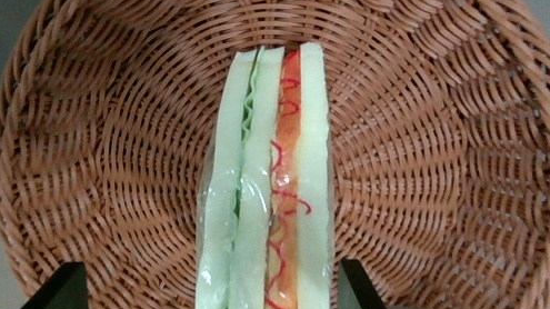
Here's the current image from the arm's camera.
- Before approaching the basket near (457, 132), how far must I move horizontally and vertically to be lined up? [m]
- 0.118m to the right and 0.035m up, then it's aligned.
- Would the hand remain short of the basket following a 0.2m forward move along its axis?
- No
